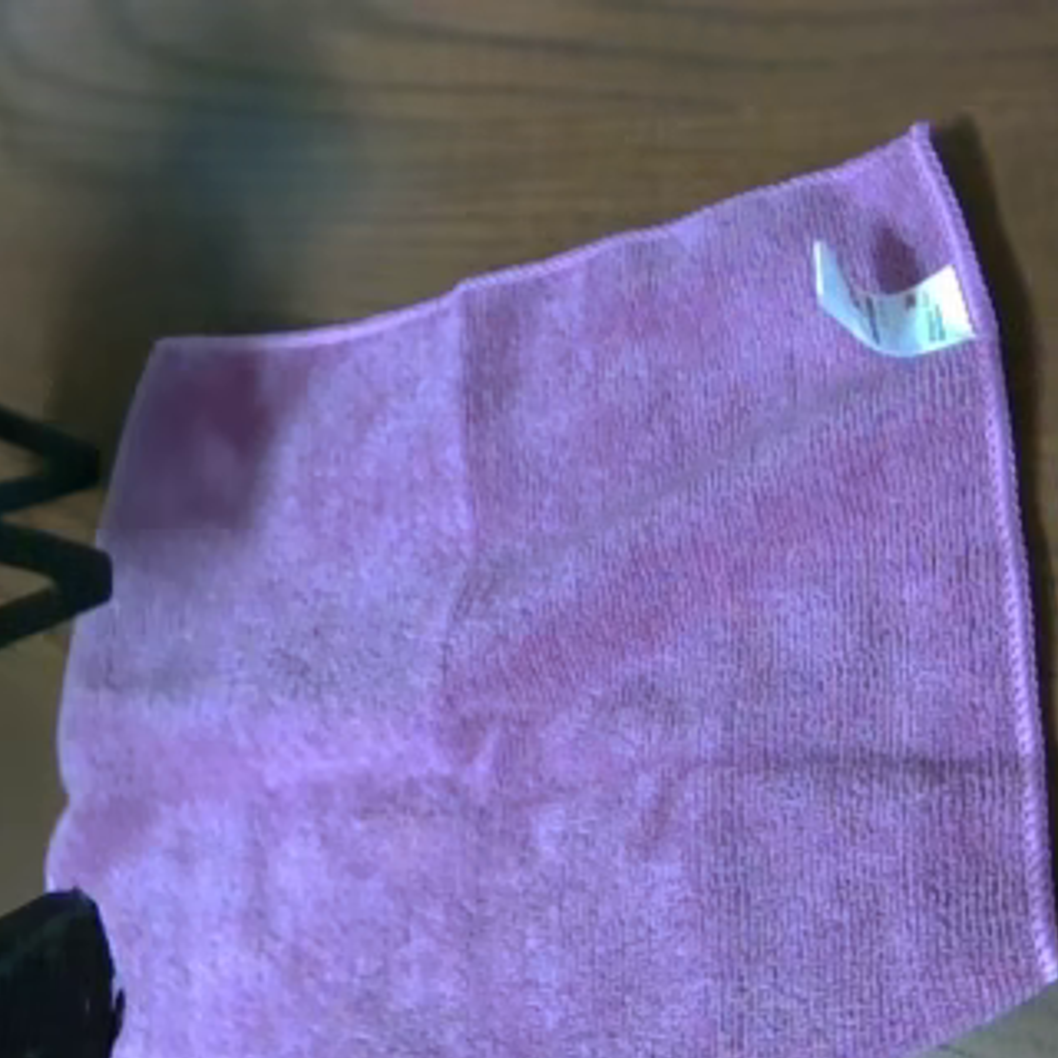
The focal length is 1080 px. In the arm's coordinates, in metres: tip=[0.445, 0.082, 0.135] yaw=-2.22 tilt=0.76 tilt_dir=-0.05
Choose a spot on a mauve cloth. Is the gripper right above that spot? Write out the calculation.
Mauve cloth: at (553, 844)
Going straight down, the gripper lands at: (936, 876)
Error right in the picture: about -0.090 m
Error up in the picture: about 0.003 m
Picture right, in the arm's axes = (cos(yaw), sin(yaw)) = (cos(-2.22), sin(-2.22)) = (-0.605, -0.797)
Picture up, in the arm's axes = (-sin(yaw), cos(yaw)) = (0.797, -0.605)
Move = error right * picture right + error up * picture up = -0.090 * (-0.605, -0.797) + 0.003 * (0.797, -0.605) = (0.057, 0.070) m
Goal = tip + move = (0.445, 0.082) + (0.057, 0.070) = (0.502, 0.152) m
Distance to move = sqrt(0.057^2 + 0.070^2) = 0.090 m
Lined up (within 0.02 m)? 0.090 >= 0.02, so no
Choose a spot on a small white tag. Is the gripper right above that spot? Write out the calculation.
Small white tag: at (907, 325)
Going straight down, the gripper lands at: (936, 876)
Error right in the picture: about -0.001 m
Error up in the picture: about 0.115 m
Picture right, in the arm's axes = (cos(yaw), sin(yaw)) = (cos(-2.22), sin(-2.22)) = (-0.605, -0.797)
Picture up, in the arm's axes = (-sin(yaw), cos(yaw)) = (0.797, -0.605)
Move = error right * picture right + error up * picture up = -0.001 * (-0.605, -0.797) + 0.115 * (0.797, -0.605) = (0.092, -0.069) m
Goal = tip + move = (0.445, 0.082) + (0.092, -0.069) = (0.537, 0.013) m
Distance to move = sqrt(0.092^2 + (-0.069)^2) = 0.115 m
Lined up (within 0.02 m)? 0.115 >= 0.02, so no
